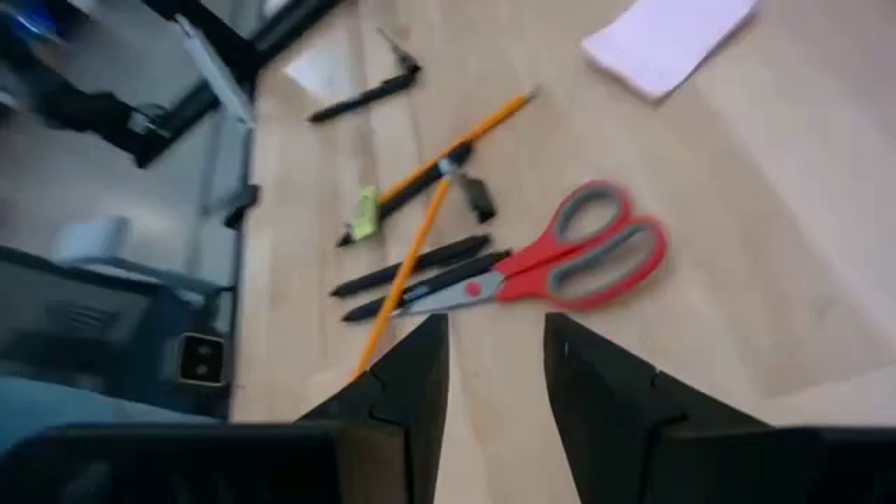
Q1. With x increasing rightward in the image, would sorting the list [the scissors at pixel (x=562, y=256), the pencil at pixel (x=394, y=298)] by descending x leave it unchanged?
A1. yes

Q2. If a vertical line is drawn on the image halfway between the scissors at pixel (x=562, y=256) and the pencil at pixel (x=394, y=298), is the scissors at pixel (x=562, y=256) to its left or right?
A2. right

